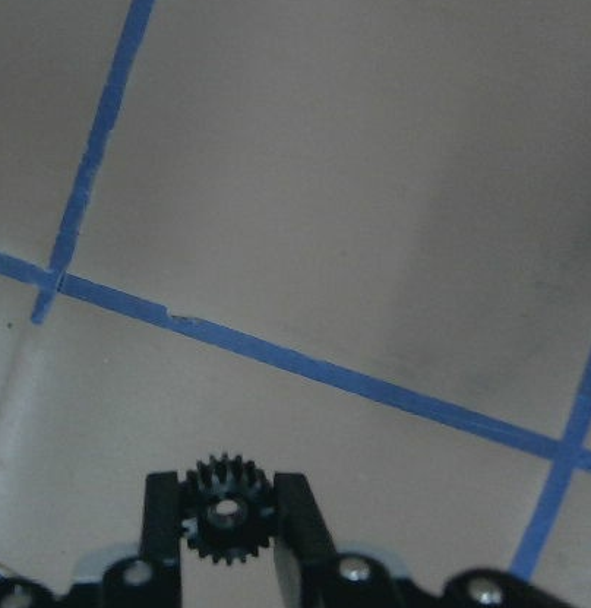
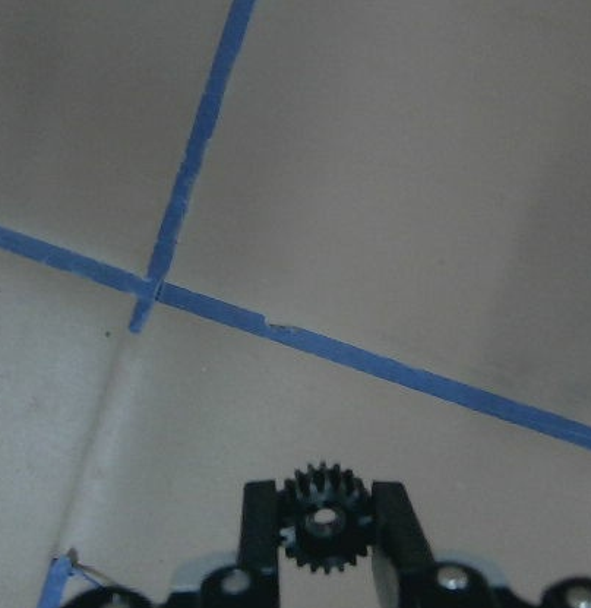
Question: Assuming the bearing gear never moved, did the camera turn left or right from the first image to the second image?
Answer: left

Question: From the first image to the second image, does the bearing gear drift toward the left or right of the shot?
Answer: right

